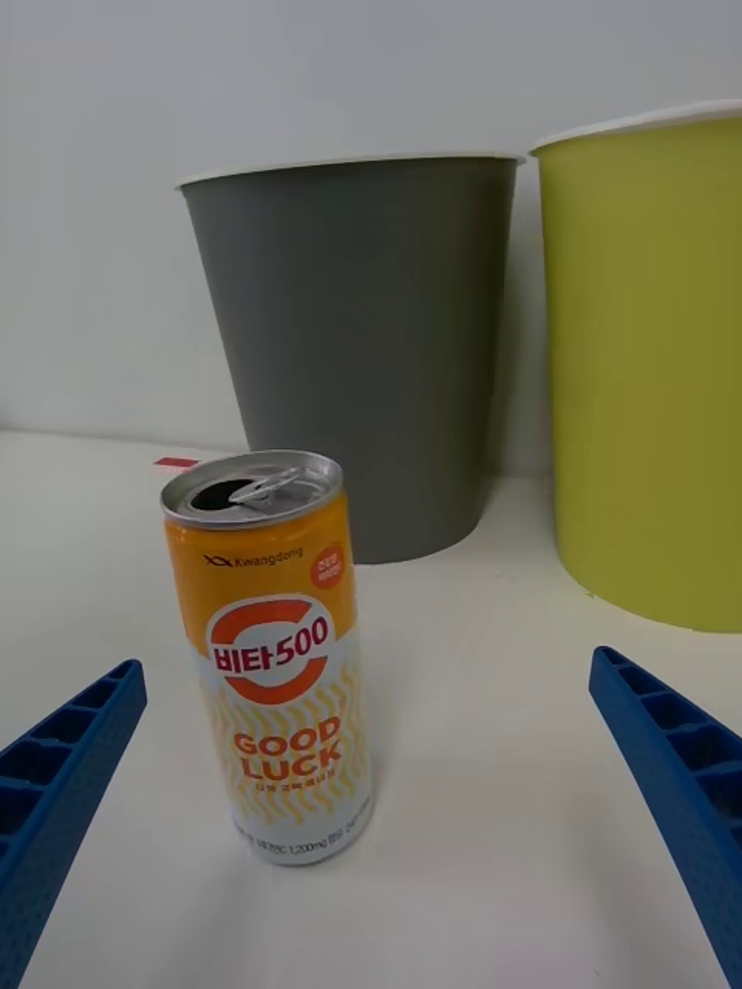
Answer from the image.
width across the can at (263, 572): 47 mm
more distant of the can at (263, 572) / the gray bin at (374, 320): The gray bin
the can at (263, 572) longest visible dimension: 138 mm
